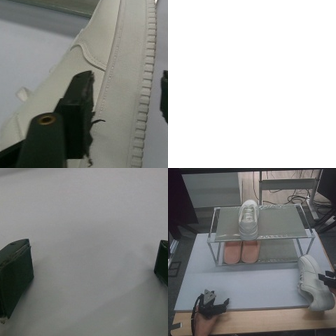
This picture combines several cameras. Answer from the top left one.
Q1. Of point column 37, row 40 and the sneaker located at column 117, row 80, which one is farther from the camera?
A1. point column 37, row 40

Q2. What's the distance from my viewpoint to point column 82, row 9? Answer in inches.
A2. about 11.5 inches

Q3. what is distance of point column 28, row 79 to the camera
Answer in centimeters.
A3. about 25.5 centimeters

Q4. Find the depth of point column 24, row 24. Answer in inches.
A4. about 11.9 inches

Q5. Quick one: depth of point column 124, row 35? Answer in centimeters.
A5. about 13.7 centimeters

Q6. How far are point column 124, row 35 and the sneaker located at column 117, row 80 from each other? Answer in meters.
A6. about 0.034 meters

